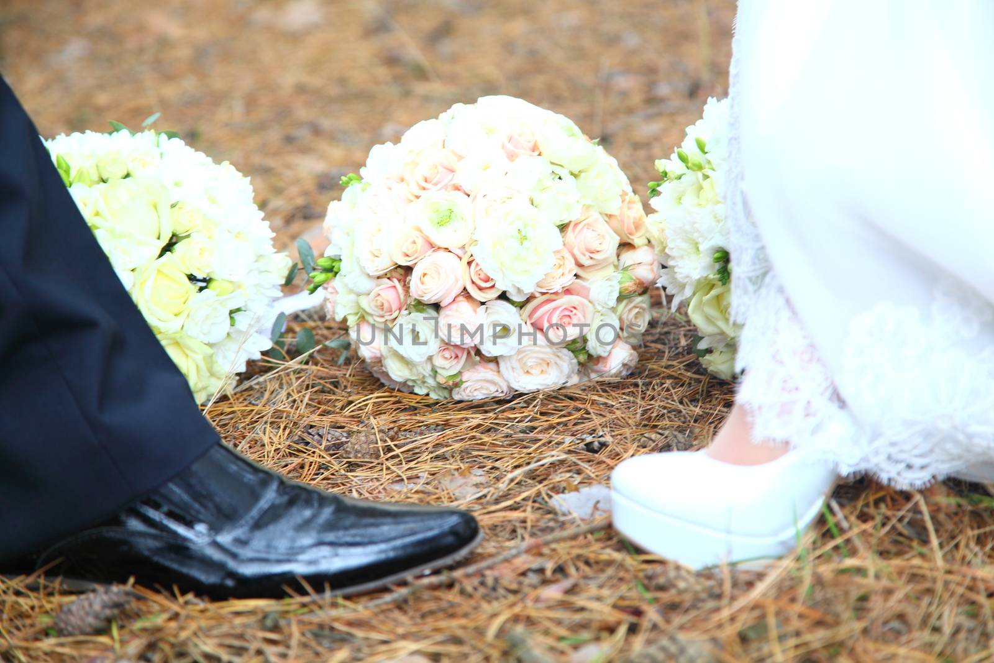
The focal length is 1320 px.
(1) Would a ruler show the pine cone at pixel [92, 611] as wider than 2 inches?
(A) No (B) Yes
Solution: A
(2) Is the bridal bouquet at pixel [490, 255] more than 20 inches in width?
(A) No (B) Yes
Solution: A
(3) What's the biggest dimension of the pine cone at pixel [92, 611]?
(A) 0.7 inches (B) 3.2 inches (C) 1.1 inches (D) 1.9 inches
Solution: D
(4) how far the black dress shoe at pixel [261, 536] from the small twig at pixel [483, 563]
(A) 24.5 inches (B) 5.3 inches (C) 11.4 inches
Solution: B
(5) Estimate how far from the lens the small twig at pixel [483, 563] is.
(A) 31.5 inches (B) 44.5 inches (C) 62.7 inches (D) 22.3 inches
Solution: A
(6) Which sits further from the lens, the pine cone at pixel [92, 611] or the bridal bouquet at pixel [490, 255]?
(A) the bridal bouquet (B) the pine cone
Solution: A
